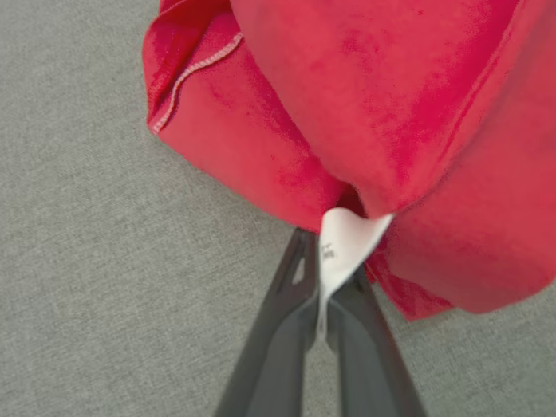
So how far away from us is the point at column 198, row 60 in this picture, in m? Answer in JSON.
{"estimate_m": 0.191}
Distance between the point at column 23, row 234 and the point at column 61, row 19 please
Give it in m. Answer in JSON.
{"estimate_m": 0.144}
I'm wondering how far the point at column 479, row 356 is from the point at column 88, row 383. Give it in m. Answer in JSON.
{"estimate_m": 0.171}
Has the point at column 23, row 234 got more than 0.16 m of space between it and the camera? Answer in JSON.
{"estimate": true}
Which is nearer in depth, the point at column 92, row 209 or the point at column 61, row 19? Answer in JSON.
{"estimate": "point at column 92, row 209"}
